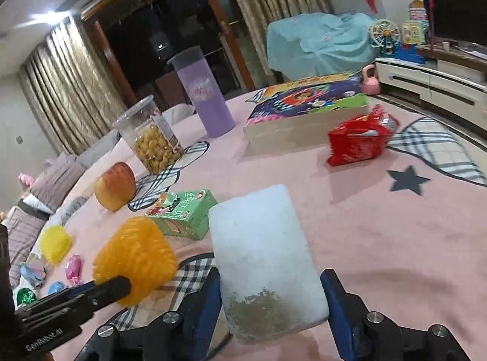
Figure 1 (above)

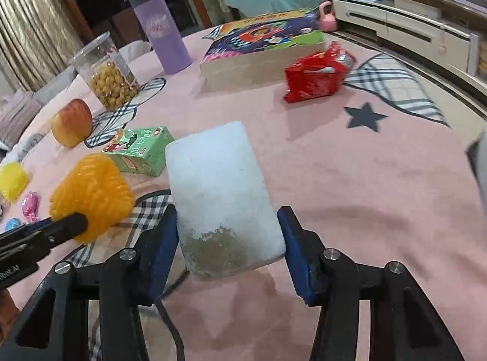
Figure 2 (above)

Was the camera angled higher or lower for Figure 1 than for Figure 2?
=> higher
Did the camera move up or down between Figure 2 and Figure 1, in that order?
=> up
